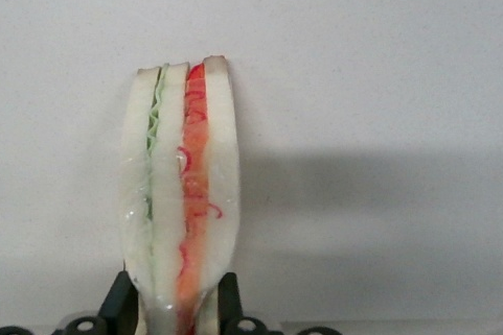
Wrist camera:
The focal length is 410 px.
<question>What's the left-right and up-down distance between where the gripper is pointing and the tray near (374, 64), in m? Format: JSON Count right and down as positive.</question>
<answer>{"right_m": 0.096, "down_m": -0.094}</answer>
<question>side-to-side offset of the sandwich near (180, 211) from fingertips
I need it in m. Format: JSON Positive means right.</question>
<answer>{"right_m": 0.001}</answer>
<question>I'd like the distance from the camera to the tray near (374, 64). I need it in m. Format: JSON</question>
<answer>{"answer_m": 0.204}</answer>
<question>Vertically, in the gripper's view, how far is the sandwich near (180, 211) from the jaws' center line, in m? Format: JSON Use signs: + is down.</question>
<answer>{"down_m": -0.035}</answer>
